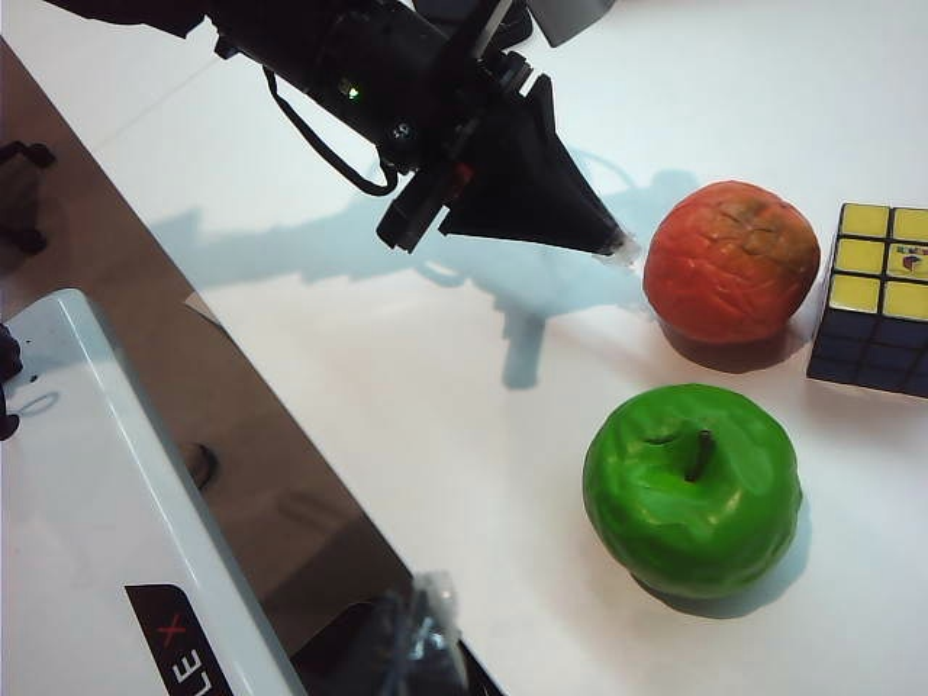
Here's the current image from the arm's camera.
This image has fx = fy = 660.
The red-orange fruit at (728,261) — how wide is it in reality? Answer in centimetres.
Roughly 6.9 centimetres

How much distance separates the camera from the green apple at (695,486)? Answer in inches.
Roughly 9.4 inches

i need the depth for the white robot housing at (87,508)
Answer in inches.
Roughly 15.6 inches

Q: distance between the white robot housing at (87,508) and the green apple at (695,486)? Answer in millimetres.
Roughly 351 millimetres

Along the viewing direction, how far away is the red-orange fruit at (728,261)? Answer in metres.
Roughly 0.275 metres

